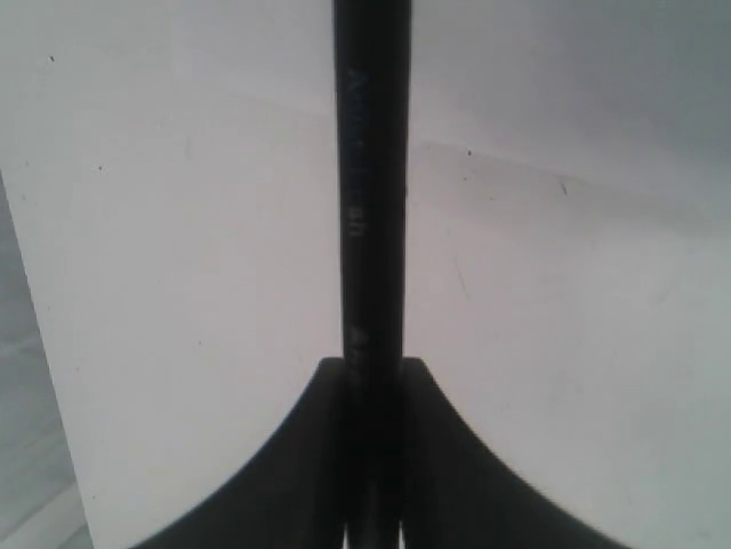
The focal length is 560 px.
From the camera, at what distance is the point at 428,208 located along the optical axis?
169 mm

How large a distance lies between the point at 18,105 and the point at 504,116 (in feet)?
0.775

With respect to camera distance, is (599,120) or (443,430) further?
(599,120)

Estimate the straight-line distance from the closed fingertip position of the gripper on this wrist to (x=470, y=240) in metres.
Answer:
0.064

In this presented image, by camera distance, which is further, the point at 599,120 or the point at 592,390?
the point at 592,390

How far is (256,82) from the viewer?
0.613 feet

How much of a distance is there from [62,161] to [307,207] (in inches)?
5.65

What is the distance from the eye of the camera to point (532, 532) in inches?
2.39

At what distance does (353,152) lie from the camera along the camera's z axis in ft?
0.252

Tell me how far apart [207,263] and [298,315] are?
0.157 ft

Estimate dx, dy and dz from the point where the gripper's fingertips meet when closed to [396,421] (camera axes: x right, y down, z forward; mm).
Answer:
(4, -4, -29)

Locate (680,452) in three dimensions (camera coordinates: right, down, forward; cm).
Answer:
(8.6, 5.5, 15.4)

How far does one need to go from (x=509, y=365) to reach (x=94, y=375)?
25.7 cm

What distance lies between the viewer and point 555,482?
7.09 inches

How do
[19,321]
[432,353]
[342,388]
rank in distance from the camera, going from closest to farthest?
1. [342,388]
2. [432,353]
3. [19,321]

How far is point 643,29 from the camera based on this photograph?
12.4 centimetres

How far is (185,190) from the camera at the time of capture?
0.225 metres

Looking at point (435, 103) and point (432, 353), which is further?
point (432, 353)

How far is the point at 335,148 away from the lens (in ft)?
0.587

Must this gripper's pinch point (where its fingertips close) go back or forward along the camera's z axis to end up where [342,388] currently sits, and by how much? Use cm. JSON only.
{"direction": "back", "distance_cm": 2.0}

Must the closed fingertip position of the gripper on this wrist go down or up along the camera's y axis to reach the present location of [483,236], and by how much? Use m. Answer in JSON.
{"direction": "up", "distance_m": 0.036}

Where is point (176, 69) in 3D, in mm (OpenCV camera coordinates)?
(-68, -65, 204)

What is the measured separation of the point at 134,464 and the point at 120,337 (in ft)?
0.328

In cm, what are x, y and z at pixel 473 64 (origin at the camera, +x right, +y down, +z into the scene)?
(2.8, -4.8, 14.6)

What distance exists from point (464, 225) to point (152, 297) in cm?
16.7

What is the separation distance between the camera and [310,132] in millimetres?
182

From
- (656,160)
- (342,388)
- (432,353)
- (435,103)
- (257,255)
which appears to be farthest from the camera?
(257,255)
